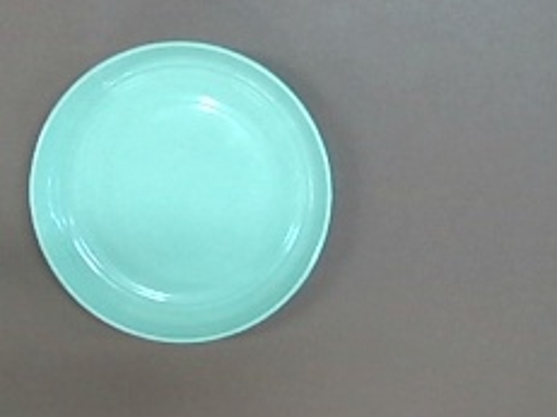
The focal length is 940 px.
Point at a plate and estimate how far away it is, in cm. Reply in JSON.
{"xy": [179, 181], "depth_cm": 63.2}
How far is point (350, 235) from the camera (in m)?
0.64
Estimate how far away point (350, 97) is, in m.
0.62
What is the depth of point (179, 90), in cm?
61.9
